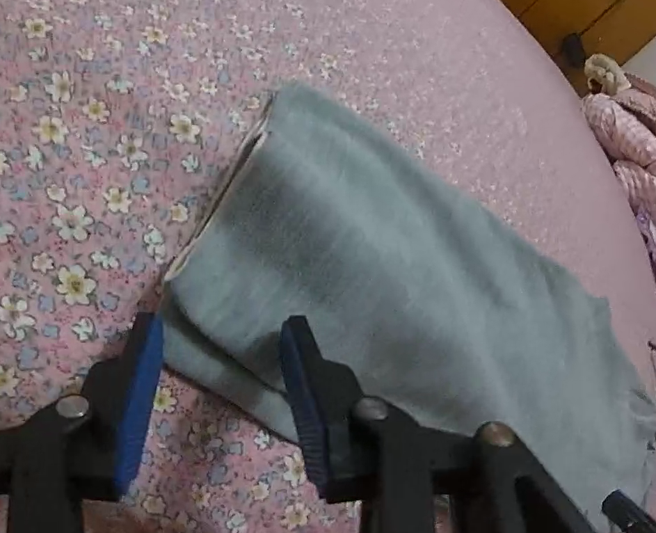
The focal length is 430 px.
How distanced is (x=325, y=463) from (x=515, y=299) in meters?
0.22

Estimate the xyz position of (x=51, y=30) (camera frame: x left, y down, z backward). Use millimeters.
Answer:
(120, -106, -141)

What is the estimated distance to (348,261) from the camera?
157 millimetres

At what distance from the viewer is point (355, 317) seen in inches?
6.19

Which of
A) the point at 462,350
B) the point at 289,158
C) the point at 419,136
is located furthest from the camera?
the point at 419,136

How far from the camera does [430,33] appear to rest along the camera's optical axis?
407 mm

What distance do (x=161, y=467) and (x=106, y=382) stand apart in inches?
1.63

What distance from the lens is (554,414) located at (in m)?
0.26

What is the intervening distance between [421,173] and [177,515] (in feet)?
0.65

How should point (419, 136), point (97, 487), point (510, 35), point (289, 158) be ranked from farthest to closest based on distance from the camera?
point (510, 35)
point (419, 136)
point (289, 158)
point (97, 487)

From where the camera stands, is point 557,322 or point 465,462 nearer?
point 465,462

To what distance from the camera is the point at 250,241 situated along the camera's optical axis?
140 mm

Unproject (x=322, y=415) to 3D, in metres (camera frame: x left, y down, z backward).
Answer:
(0.000, 0.030, -0.084)

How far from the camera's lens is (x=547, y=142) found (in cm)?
55.3

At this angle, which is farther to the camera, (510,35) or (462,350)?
(510,35)

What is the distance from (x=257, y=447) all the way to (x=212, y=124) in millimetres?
128

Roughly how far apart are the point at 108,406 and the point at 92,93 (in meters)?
0.13

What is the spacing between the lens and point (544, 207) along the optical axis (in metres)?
0.40

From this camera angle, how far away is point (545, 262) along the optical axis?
30.6cm

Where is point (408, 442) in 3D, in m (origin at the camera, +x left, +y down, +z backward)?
(-0.016, 0.033, -0.075)

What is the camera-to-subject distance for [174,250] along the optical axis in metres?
0.14

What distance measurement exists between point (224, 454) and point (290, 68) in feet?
0.65

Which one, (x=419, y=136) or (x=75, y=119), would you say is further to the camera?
(x=419, y=136)
